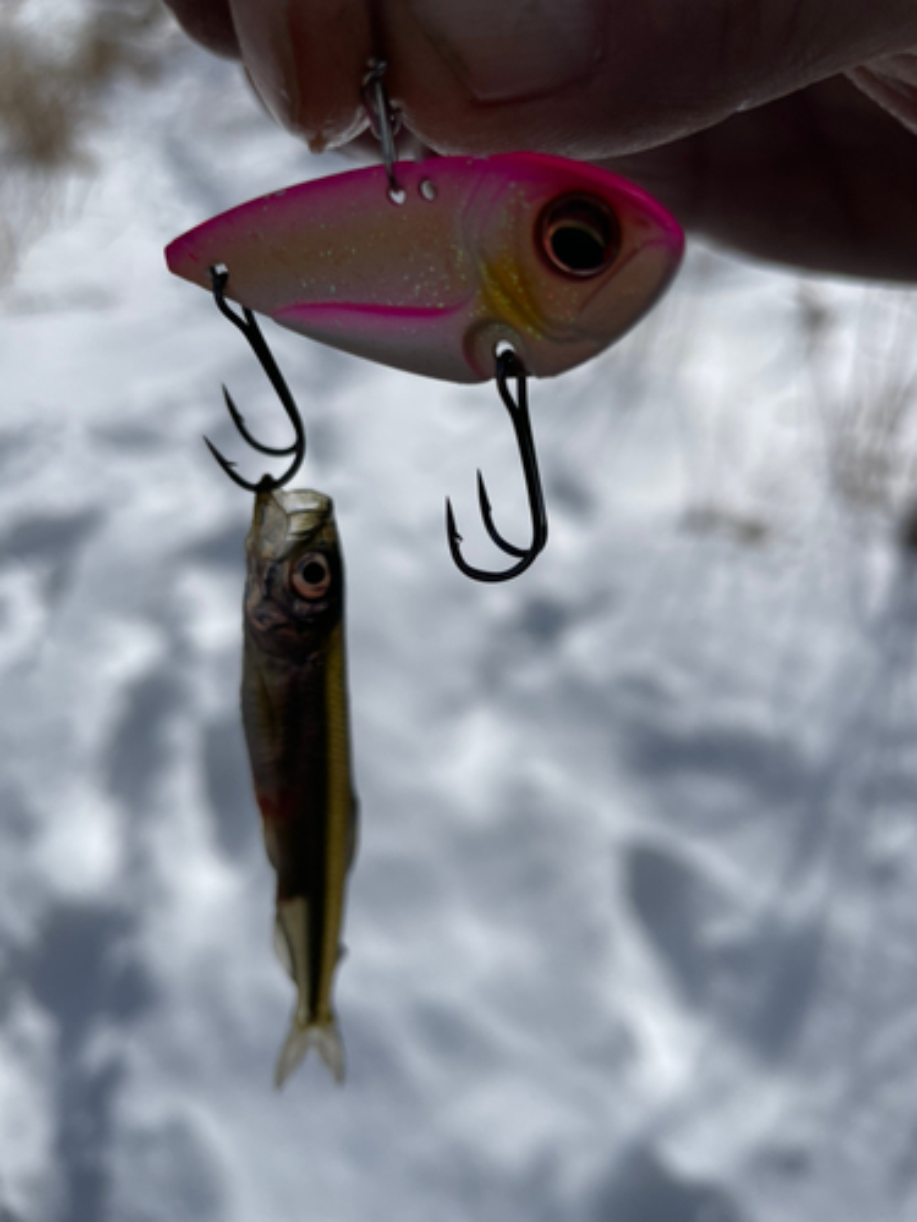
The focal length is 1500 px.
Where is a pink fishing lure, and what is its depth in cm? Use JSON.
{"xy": [446, 262], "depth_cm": 16.4}
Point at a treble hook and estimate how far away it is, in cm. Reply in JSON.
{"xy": [531, 485], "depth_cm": 16.5}
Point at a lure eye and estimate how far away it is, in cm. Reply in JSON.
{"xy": [580, 235], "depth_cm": 15.8}
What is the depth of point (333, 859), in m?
0.207
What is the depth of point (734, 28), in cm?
16.6
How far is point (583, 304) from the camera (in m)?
0.159
